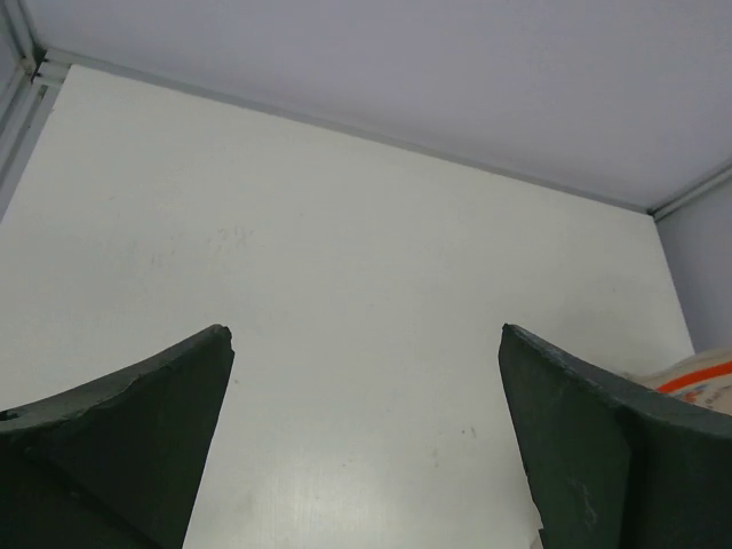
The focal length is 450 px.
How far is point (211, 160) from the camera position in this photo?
0.647 m

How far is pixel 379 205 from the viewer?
2.345 feet

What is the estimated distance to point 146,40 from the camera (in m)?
0.628

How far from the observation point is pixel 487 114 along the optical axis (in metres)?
0.741

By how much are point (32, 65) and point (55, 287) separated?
357 millimetres

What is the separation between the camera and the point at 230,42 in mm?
630

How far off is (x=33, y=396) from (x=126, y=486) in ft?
1.581

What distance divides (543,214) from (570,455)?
0.813 meters

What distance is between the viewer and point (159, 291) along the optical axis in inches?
21.49

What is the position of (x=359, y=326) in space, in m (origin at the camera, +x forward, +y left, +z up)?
(0.615, 0.009, -0.065)

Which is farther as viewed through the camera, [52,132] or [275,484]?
[52,132]

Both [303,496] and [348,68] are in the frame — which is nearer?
[303,496]

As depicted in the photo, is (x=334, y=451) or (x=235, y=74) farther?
(x=235, y=74)

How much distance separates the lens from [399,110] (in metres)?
0.736

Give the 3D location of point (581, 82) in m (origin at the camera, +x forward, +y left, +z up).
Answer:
(0.681, -0.330, 0.301)

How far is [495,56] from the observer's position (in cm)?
64.3
